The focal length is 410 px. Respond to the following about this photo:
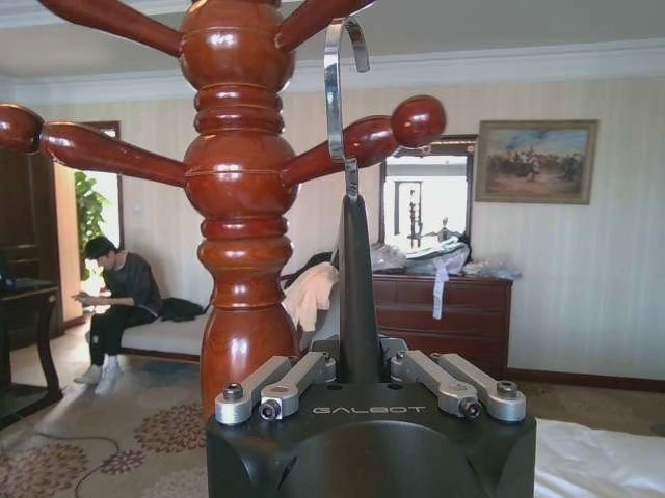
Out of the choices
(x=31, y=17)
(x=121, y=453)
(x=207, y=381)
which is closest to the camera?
(x=207, y=381)

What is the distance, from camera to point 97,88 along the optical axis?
3770mm

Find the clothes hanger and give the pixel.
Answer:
(240,206)

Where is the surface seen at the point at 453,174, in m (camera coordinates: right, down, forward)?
(0.916, -0.614, 3.157)

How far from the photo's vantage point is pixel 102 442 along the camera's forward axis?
2312mm

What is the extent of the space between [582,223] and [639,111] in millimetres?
867

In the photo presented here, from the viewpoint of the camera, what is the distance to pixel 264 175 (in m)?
0.287

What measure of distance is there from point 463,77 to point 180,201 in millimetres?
2616

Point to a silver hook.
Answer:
[338,93]

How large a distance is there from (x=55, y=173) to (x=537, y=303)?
4.725 meters

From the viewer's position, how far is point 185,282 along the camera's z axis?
3.785 meters

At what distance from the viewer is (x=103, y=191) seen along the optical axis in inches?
164.48

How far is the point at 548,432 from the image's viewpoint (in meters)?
1.312

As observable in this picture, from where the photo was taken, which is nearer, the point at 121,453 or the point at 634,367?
the point at 121,453

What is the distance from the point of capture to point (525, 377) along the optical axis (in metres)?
3.232

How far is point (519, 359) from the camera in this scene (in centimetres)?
325.7

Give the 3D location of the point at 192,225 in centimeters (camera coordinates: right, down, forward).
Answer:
(-129.1, -26.0, 371.0)

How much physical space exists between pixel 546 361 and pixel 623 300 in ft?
2.398

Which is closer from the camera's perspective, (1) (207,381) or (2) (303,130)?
(1) (207,381)
